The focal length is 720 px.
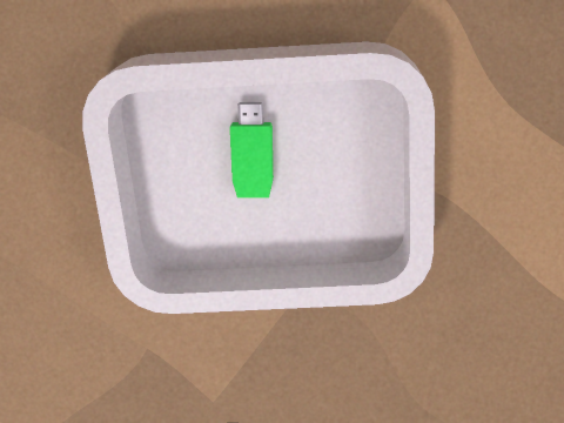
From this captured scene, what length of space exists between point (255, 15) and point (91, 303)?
12.4 centimetres

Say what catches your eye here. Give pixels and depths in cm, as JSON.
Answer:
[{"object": "tray", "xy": [322, 187], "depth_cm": 24.8}, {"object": "plug", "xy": [252, 152], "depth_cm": 23.9}]

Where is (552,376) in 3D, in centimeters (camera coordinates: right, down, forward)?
(10.6, 6.4, 27.7)

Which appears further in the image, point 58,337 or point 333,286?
point 58,337

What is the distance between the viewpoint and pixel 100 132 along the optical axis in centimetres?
22.7

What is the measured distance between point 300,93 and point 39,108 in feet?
0.29

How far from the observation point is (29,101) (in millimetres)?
245

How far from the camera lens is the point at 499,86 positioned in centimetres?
23.5

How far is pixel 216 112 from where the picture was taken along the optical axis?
9.44 inches

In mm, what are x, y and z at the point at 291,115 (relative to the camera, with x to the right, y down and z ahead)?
(3, -32, 239)

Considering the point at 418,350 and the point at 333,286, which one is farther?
the point at 418,350

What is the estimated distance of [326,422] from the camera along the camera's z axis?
0.29m

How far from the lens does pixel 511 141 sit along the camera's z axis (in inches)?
9.51

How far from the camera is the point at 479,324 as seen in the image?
0.27m

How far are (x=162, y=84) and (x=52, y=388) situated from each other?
140 millimetres

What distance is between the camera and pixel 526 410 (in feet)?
0.93

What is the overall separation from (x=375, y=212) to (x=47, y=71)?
0.12m
